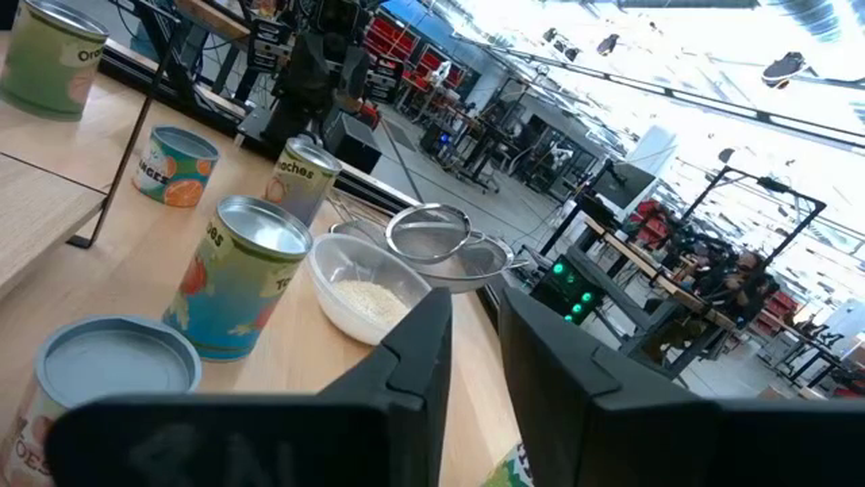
[request] does the small cylindrical tin at (257, 244) fall within 9 centimetres of gripper tips
Answer yes or no.
[reply] No
[request] Measured only along the gripper's pointing direction, how far away from the fingertips is the silver-topped can at (115, 353) in centimeters? No need to be exact. Say it as you would aloud.
[reply] Seven centimetres
[request] The gripper must shift which way to line up with the silver-topped can at (115, 353), left or right?
[reply] Left
